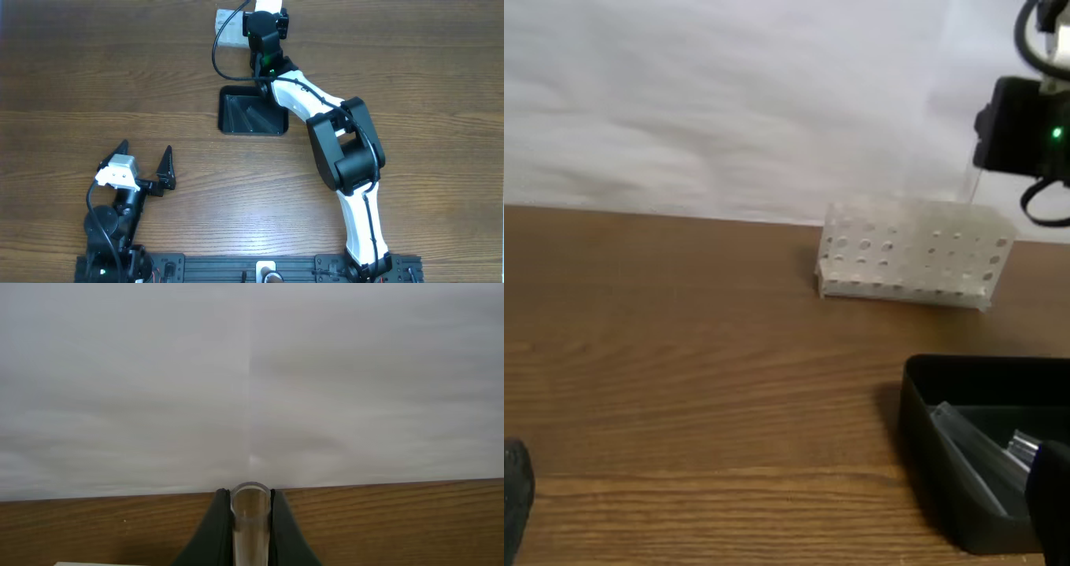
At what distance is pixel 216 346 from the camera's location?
0.736 ft

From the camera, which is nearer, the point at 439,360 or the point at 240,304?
the point at 240,304

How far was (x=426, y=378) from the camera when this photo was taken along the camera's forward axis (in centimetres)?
25.1

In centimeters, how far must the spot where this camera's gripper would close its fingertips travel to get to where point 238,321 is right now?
16.4

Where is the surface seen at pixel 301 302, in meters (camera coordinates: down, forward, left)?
(-0.100, 0.206, -0.040)

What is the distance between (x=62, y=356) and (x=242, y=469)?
0.690ft

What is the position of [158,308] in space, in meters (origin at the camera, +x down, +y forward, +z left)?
(-0.095, 0.205, 0.074)

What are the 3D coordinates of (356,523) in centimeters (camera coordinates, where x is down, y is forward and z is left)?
(10.9, 28.9, -11.9)

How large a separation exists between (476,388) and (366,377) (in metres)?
0.119

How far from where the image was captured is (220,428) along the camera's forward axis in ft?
0.904

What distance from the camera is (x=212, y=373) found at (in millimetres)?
239

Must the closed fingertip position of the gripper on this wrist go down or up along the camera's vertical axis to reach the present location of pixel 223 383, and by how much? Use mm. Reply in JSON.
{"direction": "up", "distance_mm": 72}

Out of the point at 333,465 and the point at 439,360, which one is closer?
the point at 439,360

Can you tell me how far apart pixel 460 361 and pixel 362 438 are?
0.115 meters

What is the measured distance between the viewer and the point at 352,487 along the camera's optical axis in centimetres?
33.0

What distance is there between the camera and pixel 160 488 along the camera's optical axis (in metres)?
0.325

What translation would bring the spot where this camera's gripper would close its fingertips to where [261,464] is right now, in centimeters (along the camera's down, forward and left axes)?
(1.4, 20.7, -1.3)

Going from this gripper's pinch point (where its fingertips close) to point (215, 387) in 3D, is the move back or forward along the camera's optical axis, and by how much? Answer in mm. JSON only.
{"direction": "forward", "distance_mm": 148}

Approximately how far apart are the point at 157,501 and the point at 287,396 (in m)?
0.207

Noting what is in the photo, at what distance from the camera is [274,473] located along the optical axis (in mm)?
316

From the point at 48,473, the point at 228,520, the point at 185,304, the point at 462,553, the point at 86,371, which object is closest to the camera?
the point at 228,520

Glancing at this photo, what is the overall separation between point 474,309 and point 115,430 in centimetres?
35.2

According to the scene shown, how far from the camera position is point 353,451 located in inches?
11.91

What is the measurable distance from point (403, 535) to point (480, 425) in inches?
6.03

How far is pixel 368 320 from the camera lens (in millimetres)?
216

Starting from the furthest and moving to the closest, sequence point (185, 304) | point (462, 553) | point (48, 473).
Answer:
point (48, 473), point (462, 553), point (185, 304)
